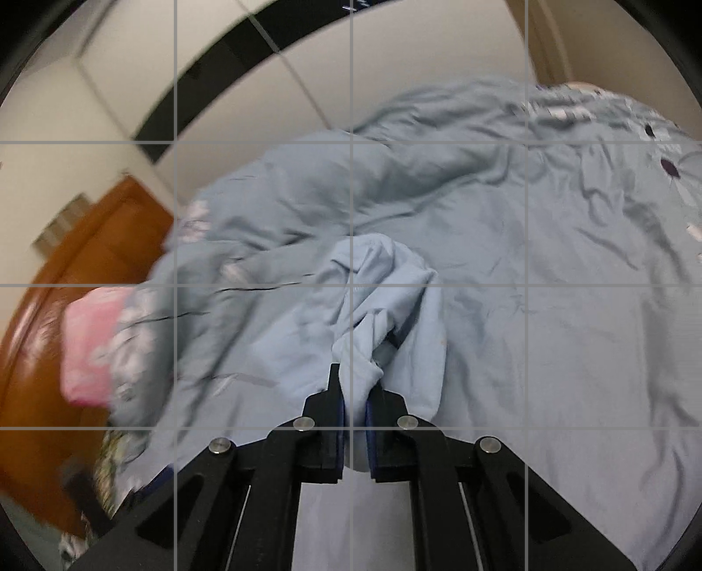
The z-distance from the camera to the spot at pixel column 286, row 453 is 0.064 m.
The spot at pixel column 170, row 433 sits 0.308 m from the camera.
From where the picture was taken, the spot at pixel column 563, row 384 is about 0.149 m away.
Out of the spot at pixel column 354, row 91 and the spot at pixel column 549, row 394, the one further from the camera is the spot at pixel column 354, row 91.
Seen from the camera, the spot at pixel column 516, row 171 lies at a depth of 0.293 m.
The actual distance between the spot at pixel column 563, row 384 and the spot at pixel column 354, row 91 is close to 1.182 m.
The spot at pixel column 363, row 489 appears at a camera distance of 0.178 m.
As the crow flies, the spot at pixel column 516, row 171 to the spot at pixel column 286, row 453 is 0.404 m.
